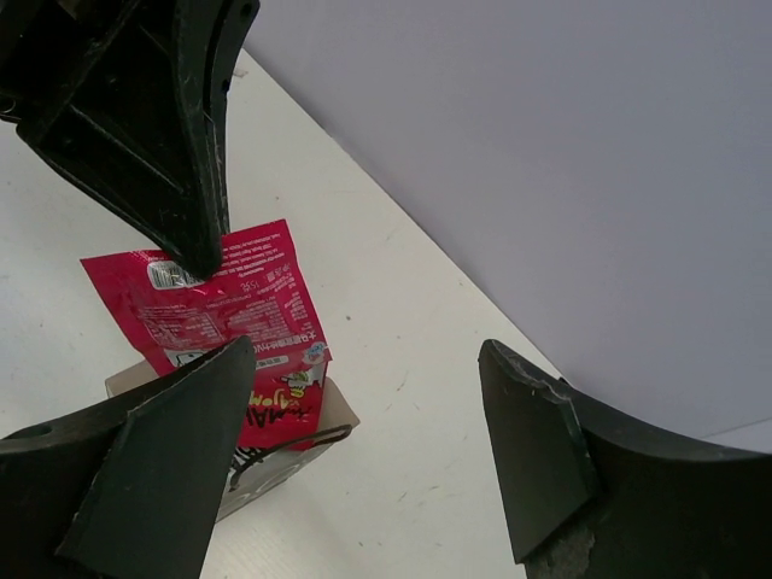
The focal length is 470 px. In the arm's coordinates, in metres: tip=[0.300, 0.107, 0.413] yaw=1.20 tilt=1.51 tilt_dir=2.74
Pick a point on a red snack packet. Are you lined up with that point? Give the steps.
Red snack packet: pixel (175, 316)
Going straight down, the gripper lands at: (213, 533)
Offset right in the picture ≈ -0.063 m
Offset up in the picture ≈ 0.044 m
Picture right, in the arm's axes = (cos(yaw), sin(yaw)) = (cos(1.20), sin(1.20)) = (0.362, 0.932)
Picture up, in the arm's axes = (-sin(yaw), cos(yaw)) = (-0.932, 0.362)
Move = offset right × picture right + offset up × picture up = -0.063 × (0.362, 0.932) + 0.044 × (-0.932, 0.362) = (-0.064, -0.043) m
Goal = tip + move = (0.300, 0.107) + (-0.064, -0.043) = (0.236, 0.064) m
Length of the move = √((-0.064)² + (-0.043)²) = 0.077 m
Lined up (within 0.02 m)? 0.077 ≥ 0.02, so no
